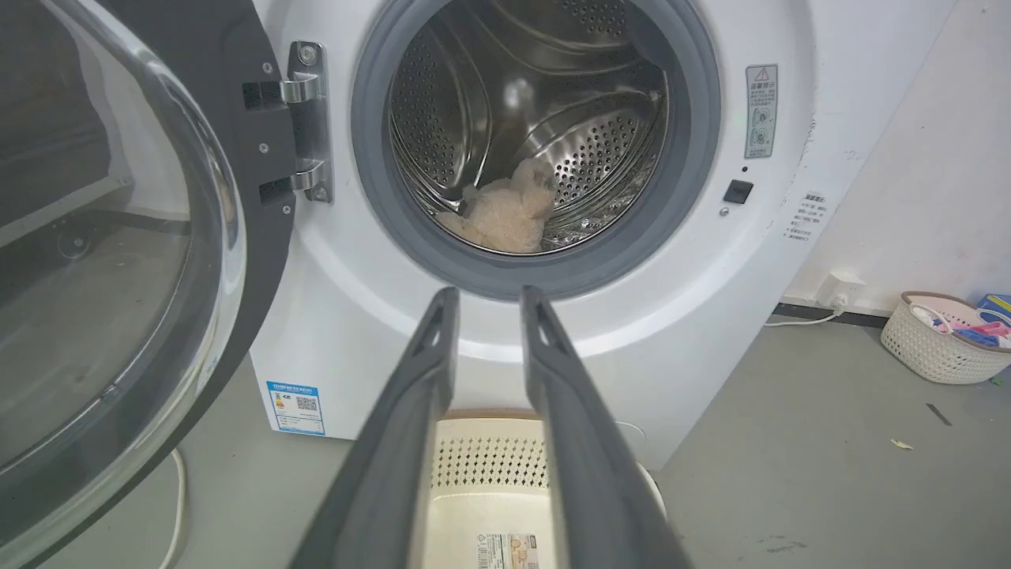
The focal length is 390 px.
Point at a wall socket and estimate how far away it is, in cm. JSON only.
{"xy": [843, 285], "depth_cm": 102.9}
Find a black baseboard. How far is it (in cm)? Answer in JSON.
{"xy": [794, 310], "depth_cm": 108.3}
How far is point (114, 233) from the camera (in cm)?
23.4
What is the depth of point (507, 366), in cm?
48.3
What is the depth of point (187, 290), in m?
0.262
